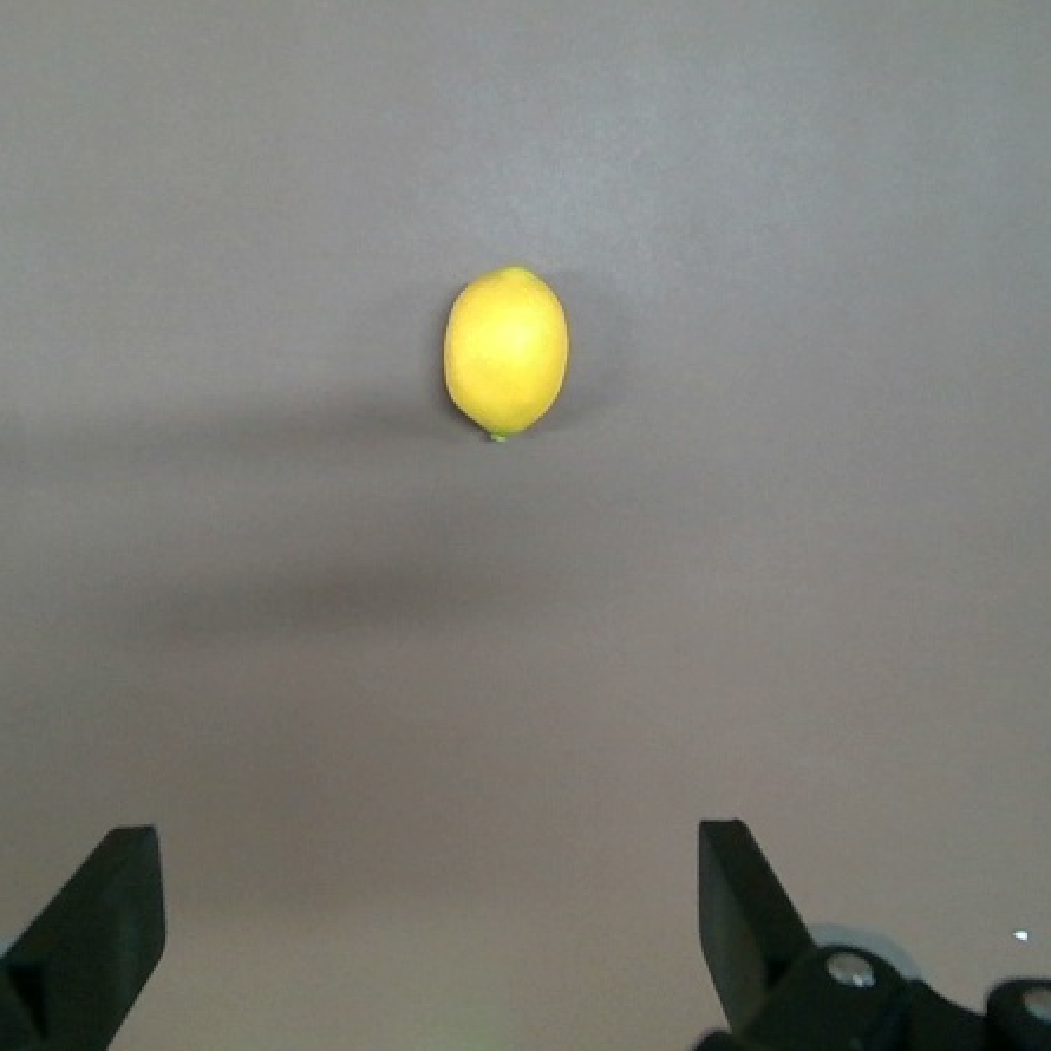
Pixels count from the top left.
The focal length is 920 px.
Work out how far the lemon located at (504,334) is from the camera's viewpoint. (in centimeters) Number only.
46.3

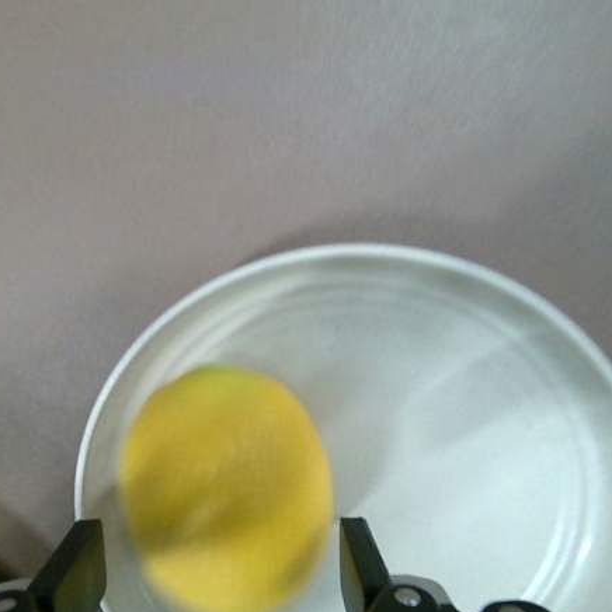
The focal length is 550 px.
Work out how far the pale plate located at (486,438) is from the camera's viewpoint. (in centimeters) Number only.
19.3

